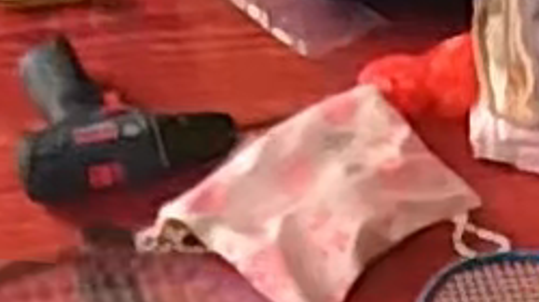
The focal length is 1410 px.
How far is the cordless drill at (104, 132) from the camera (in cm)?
112.0
